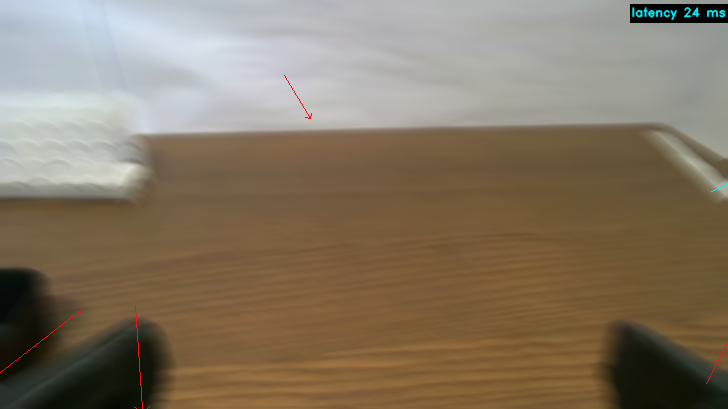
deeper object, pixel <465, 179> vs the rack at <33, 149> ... pixel <465, 179>
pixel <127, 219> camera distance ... 44.4 centimeters
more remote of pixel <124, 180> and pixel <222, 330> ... pixel <124, 180>
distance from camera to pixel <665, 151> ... 61.6 centimeters
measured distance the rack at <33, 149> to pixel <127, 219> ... 10.3 centimeters
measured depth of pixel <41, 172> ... 44.5 centimeters
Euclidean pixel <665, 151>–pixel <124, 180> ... 67.4 centimeters
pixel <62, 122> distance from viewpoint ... 42.1 centimeters
